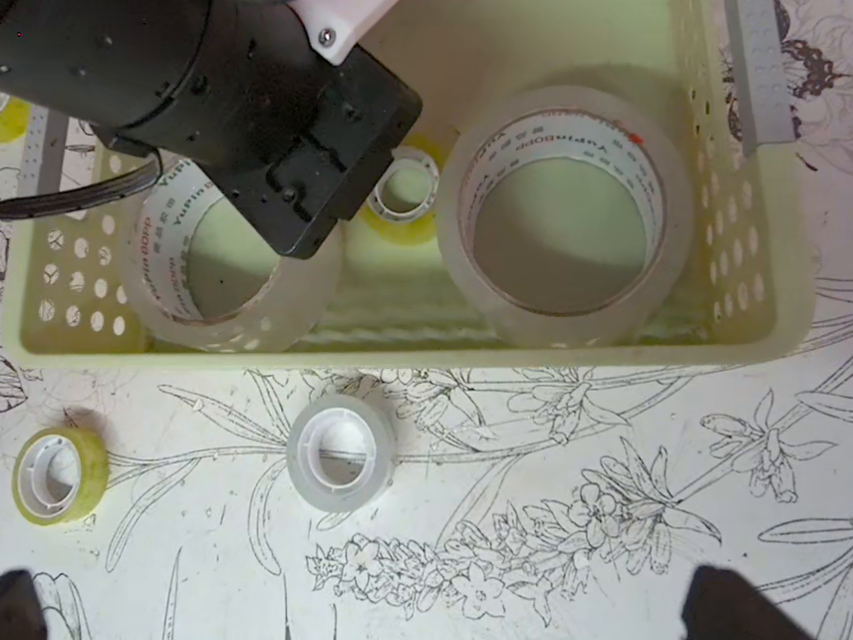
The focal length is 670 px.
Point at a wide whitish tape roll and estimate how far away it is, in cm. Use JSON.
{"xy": [553, 123], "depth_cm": 28.5}
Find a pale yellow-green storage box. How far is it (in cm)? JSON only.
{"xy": [633, 23], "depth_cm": 32.6}
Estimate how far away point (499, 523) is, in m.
0.287
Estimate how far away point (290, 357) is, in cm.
25.9
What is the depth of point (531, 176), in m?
0.319
